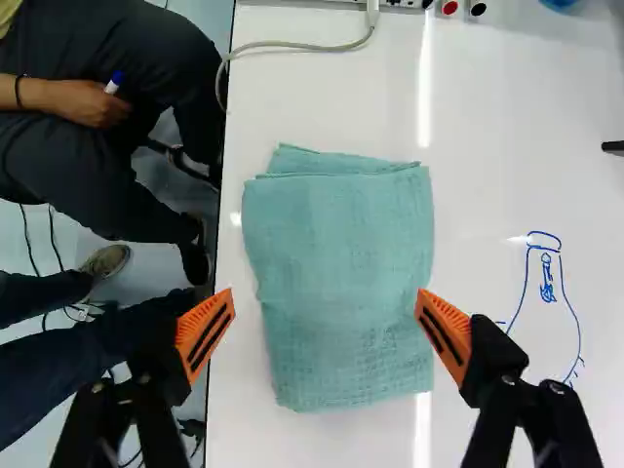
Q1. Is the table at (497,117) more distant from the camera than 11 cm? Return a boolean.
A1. True

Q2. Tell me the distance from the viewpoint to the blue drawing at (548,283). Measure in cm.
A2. 25.1 cm

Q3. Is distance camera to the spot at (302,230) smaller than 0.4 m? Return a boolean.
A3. True

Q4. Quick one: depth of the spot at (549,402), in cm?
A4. 9.3 cm

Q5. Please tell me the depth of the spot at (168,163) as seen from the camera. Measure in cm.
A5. 100.2 cm

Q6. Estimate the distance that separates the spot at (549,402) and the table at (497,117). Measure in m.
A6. 0.293 m

